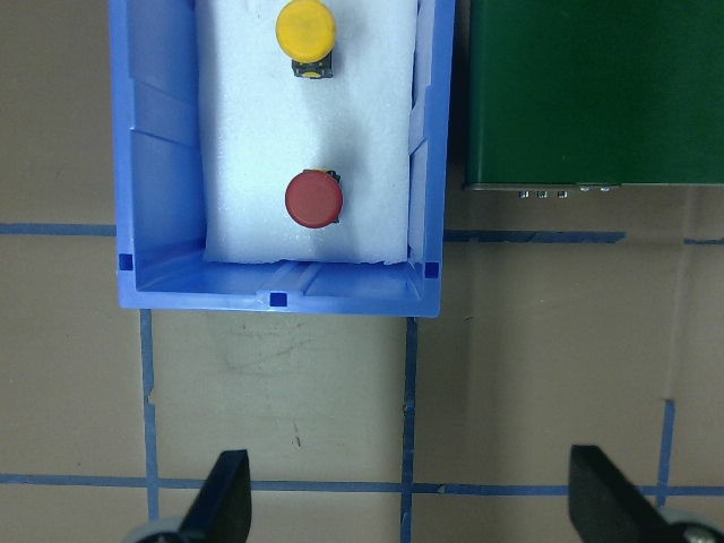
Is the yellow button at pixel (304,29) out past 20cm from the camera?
Yes.
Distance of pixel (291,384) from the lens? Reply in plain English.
From the lens, pixel (291,384) is about 47.8cm away.
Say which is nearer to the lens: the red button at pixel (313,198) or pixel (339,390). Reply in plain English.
Of pixel (339,390) and the red button at pixel (313,198), the one nearer the lens is the red button at pixel (313,198).
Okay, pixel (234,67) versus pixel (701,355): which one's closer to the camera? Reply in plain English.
From the camera's viewpoint, the closer of pixel (234,67) and pixel (701,355) is pixel (234,67).
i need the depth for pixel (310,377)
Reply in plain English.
The range from the camera to pixel (310,377) is 47.7cm.
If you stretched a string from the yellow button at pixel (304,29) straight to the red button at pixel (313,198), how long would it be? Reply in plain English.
The Euclidean distance from the yellow button at pixel (304,29) to the red button at pixel (313,198) measures 10.6cm.
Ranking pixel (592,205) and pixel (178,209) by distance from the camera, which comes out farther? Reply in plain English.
Between pixel (592,205) and pixel (178,209), the greater distance from the camera belongs to pixel (592,205).
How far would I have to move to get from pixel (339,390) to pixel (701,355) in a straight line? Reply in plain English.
A string stretched from pixel (339,390) to pixel (701,355) would measure 33.0cm.
